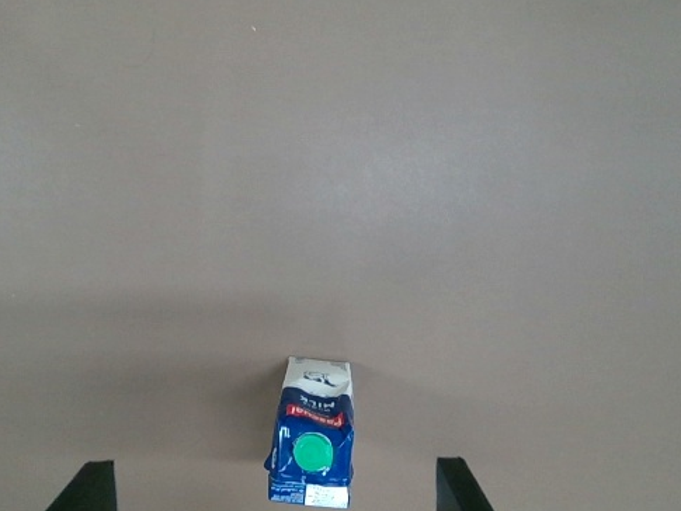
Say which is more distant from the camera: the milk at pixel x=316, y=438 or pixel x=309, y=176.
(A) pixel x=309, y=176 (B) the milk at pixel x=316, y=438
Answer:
(A) pixel x=309, y=176
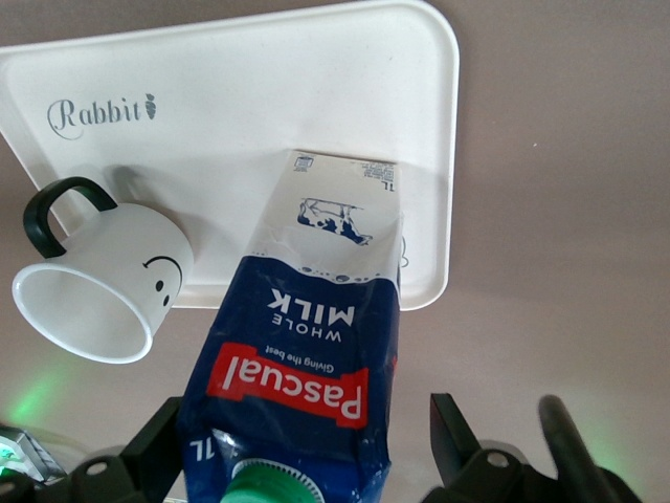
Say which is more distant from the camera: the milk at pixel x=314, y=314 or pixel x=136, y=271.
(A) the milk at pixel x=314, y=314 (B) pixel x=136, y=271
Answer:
(B) pixel x=136, y=271
